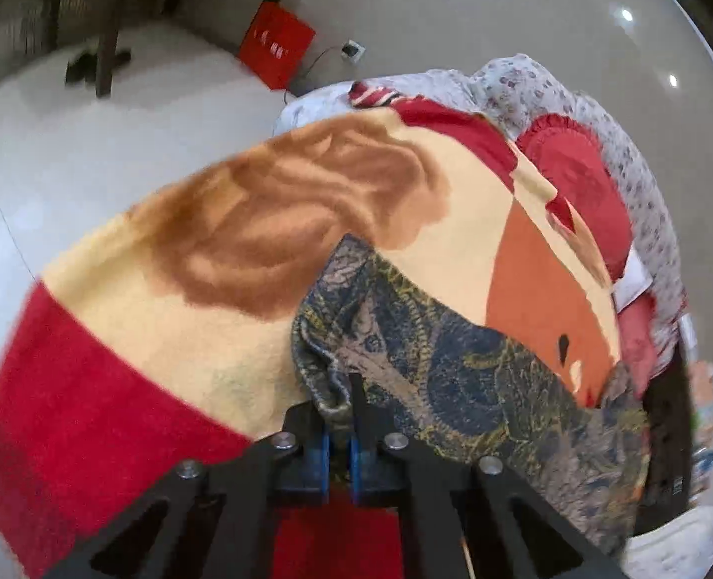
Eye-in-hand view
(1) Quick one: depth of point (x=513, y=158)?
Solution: 313 mm
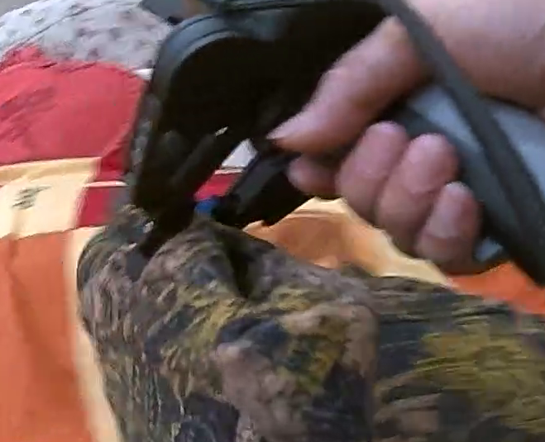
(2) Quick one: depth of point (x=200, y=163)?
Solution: 174 mm
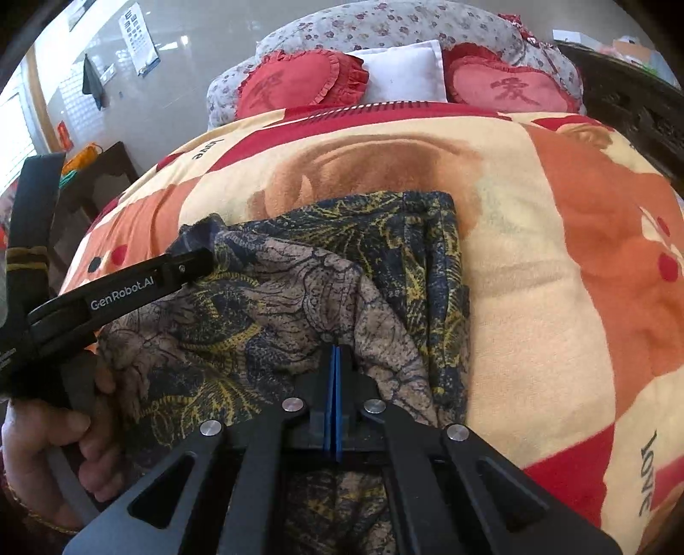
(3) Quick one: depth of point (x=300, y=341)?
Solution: 114 mm
